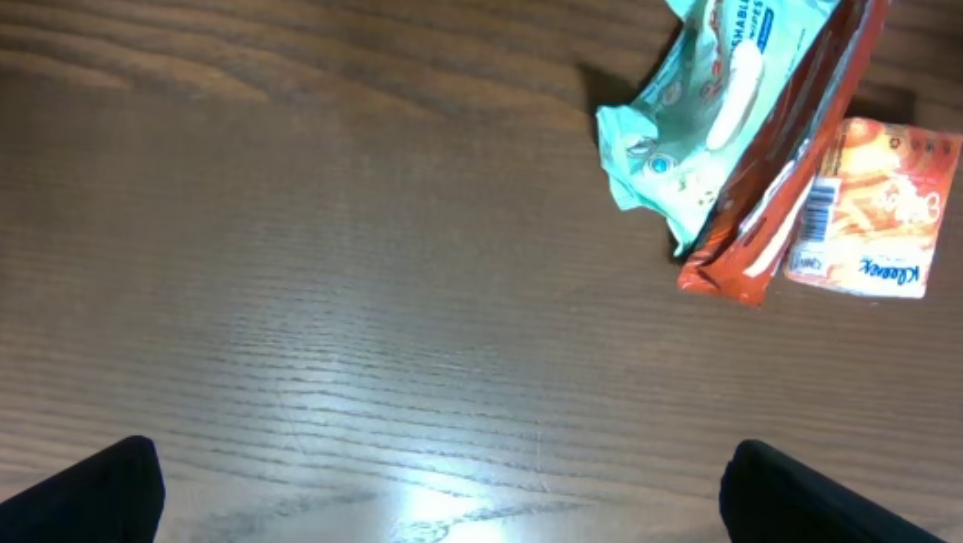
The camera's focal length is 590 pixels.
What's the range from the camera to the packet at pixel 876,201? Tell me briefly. Its depth is about 250 mm.
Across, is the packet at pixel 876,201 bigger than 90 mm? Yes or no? No.
